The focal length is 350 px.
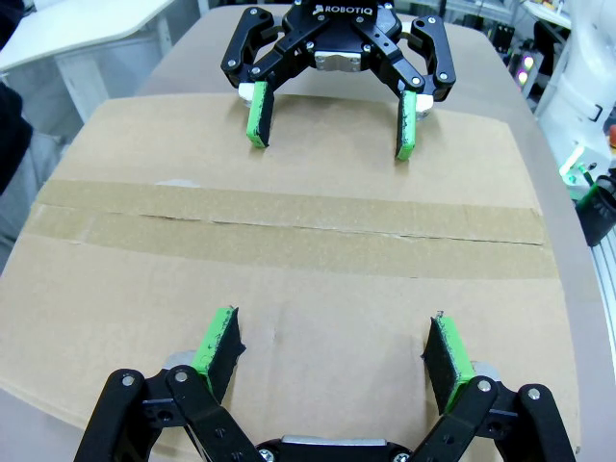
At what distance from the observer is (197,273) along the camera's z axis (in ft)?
0.560

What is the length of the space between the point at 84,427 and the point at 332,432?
4.48 inches

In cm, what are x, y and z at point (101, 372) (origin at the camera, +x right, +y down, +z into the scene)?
(-9.6, 6.4, 13.4)

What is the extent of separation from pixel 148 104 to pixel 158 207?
117 mm

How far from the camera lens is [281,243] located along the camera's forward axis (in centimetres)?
17.8

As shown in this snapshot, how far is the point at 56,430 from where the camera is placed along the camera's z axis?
202 mm

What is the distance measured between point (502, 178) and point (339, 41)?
14.0cm

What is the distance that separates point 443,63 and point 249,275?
0.177 meters

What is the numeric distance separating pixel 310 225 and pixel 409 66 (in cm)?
11.9

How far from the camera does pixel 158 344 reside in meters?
0.144

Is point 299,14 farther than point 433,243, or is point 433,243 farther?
point 299,14

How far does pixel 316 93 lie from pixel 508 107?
28.2 centimetres

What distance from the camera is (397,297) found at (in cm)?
16.3

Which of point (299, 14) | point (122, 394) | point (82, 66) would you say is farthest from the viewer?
point (82, 66)

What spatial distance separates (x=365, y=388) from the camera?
0.441ft

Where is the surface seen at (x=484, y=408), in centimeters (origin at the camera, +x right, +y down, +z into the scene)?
(4.8, 4.7, 7.9)

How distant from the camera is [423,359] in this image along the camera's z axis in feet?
0.461

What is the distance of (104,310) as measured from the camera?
0.497 ft

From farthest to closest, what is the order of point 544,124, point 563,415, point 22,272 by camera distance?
point 544,124 → point 22,272 → point 563,415

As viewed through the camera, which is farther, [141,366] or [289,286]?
[289,286]

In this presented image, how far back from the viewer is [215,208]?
194 mm

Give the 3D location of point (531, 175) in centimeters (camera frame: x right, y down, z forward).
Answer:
(26.6, -7.2, 35.3)

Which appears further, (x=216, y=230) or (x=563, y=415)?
(x=216, y=230)
